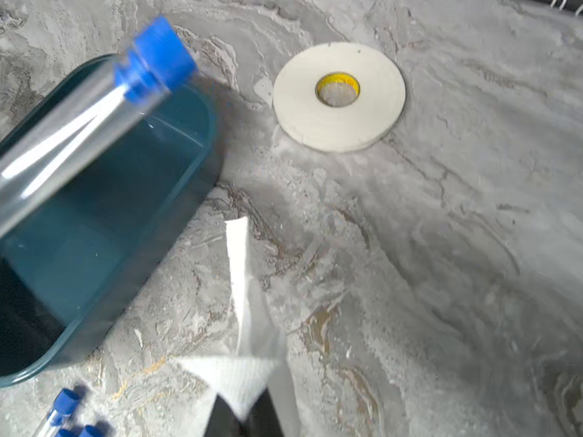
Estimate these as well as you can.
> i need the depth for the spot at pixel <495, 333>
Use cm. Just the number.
26
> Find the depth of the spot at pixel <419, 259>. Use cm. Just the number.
28
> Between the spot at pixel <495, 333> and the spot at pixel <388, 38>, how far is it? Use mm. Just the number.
274
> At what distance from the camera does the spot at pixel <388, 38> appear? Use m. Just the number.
0.36
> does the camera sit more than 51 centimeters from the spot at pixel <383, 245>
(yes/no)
No.
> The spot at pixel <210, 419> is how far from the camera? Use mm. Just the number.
77
